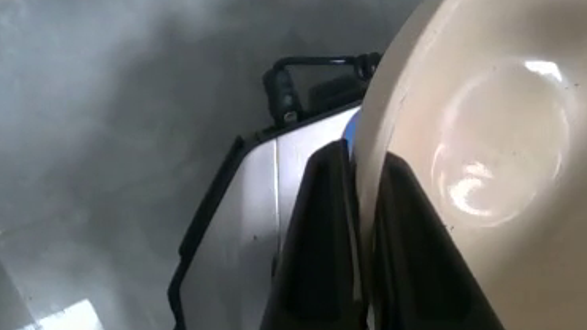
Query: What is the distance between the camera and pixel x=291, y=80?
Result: 44.8 cm
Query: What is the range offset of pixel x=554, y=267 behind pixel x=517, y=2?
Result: 2.4 cm
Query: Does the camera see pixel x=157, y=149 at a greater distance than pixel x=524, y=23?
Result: yes
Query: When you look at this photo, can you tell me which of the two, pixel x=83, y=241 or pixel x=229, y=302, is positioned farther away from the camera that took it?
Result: pixel x=83, y=241
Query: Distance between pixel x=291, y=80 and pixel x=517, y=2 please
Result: 31.9 cm
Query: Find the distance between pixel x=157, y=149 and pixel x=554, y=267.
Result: 53.6 cm
